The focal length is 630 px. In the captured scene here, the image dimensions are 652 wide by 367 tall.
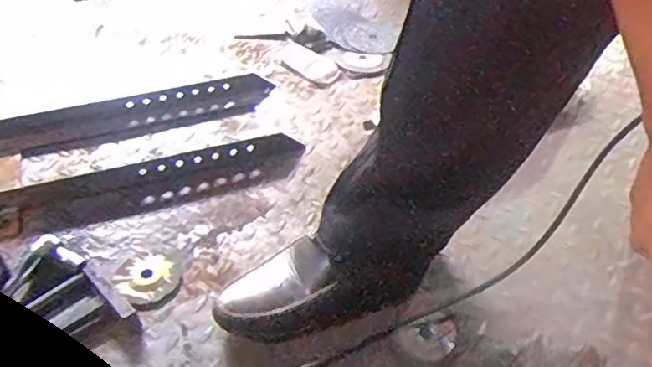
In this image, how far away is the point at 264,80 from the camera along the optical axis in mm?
1090

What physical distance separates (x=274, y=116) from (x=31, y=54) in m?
0.507

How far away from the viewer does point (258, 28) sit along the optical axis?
1225 mm

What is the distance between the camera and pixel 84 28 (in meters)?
1.239

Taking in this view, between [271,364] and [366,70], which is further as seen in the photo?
[366,70]

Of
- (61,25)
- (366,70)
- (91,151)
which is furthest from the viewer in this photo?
(61,25)

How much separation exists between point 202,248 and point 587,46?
52.9cm

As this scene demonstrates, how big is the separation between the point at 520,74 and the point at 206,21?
846 millimetres

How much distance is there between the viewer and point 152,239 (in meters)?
0.842

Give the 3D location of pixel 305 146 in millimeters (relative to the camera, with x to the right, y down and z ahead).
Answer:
(-31, -58, 977)

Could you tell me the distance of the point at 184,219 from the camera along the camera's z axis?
86.9cm

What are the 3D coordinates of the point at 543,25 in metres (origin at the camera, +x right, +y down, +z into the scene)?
(0.183, -0.133, 0.524)

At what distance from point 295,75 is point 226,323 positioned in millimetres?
534

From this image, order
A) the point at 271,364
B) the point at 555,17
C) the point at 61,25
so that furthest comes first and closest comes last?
the point at 61,25
the point at 271,364
the point at 555,17

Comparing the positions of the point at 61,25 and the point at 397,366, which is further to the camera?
the point at 61,25

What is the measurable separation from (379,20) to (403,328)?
0.709 m

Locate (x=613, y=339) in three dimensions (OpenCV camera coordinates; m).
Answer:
(0.345, 0.187, 0.751)

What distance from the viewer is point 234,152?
930mm

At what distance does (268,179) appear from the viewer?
3.048 ft

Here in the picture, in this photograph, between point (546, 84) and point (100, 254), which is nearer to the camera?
point (546, 84)

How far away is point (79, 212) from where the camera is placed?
0.870 meters

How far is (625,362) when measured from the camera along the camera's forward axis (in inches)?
28.69

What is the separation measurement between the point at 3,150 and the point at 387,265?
2.024ft
